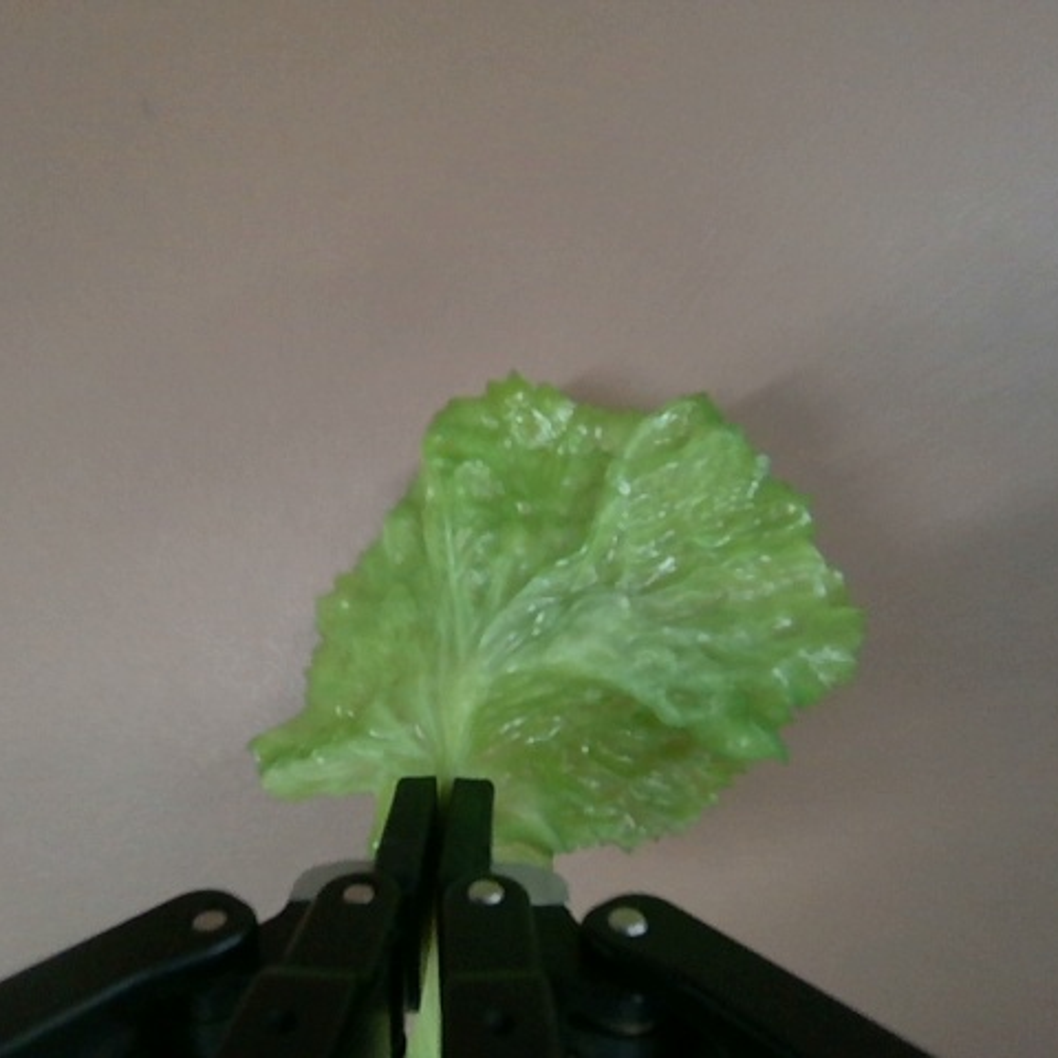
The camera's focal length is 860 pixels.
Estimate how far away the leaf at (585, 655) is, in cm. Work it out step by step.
Actual size: about 9.5 cm
Edges: (381, 527), (756, 763)
Apparent size = sqrt((756 - 381)^2 + (763 - 527)^2) = 443 px
Depth = focal length * actual size / apparent size = 860 * 9.5 / 443 = 18.4 cm
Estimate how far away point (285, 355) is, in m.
0.261
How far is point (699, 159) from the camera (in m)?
0.238
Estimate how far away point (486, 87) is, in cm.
24.8
